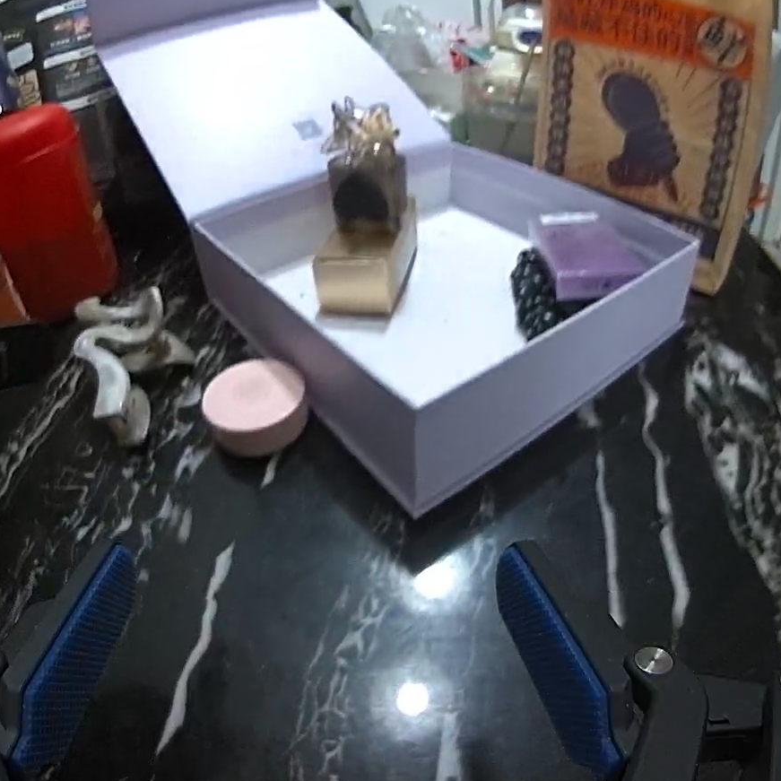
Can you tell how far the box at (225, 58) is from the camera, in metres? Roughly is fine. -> 0.38 m.
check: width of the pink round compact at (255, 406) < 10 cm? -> Yes.
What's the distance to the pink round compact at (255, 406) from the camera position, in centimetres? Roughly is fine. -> 25 cm.
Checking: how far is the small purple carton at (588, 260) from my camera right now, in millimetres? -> 258 mm.
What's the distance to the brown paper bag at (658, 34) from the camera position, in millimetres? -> 234 mm.
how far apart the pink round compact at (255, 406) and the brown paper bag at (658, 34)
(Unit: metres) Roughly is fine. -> 0.33 m.
